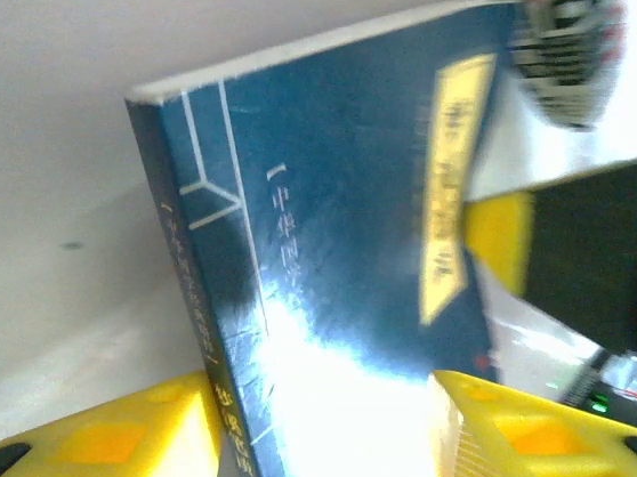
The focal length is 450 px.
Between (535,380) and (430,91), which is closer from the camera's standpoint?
(430,91)

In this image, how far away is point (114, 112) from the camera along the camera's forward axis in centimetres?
9.9

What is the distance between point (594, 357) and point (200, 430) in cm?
35.0

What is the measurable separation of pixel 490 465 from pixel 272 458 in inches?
2.19

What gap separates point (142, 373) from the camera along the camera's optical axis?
4.66 inches

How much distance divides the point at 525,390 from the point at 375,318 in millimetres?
198

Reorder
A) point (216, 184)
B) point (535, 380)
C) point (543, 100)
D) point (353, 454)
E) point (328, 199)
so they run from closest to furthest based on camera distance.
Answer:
point (216, 184) → point (328, 199) → point (353, 454) → point (543, 100) → point (535, 380)

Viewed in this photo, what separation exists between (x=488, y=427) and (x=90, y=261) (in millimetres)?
90

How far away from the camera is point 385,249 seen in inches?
4.83

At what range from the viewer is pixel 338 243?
0.348 feet

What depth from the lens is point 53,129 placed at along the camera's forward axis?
0.306 feet

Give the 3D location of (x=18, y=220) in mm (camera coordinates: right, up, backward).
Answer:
(-63, 4, -93)

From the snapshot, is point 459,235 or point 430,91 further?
point 459,235

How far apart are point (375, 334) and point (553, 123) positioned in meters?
0.133

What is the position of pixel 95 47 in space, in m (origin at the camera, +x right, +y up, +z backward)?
(-0.048, 0.041, -0.094)

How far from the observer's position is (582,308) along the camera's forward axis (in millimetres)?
137

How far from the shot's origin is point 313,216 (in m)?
0.096

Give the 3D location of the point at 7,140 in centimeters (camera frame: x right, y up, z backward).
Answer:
(-6.3, 2.0, -8.9)

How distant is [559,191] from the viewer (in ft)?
0.445

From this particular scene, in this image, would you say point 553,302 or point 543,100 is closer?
point 553,302

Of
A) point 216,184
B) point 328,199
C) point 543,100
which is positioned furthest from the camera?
point 543,100

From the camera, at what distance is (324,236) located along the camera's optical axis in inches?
4.00

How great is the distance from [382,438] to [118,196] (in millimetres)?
107
